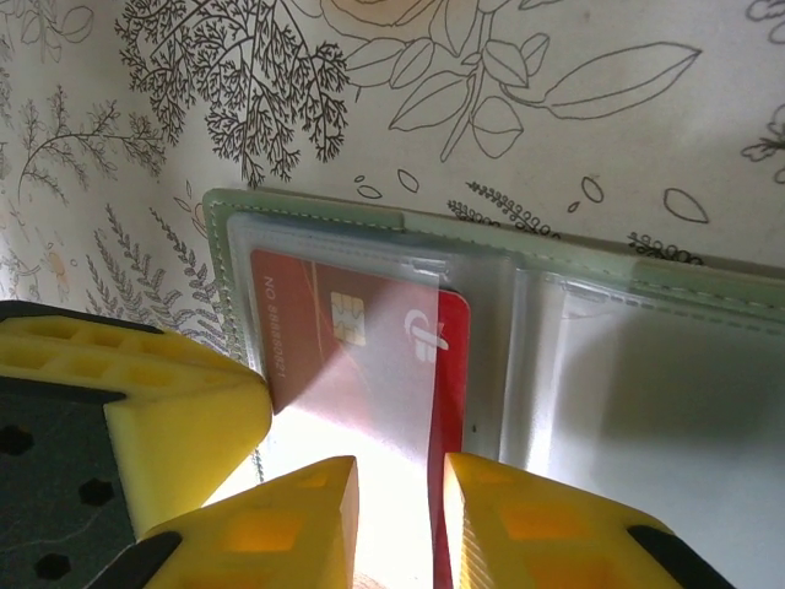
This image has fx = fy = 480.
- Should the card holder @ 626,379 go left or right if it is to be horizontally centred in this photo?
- left
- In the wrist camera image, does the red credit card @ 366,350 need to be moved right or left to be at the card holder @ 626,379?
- right
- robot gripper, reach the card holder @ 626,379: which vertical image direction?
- up
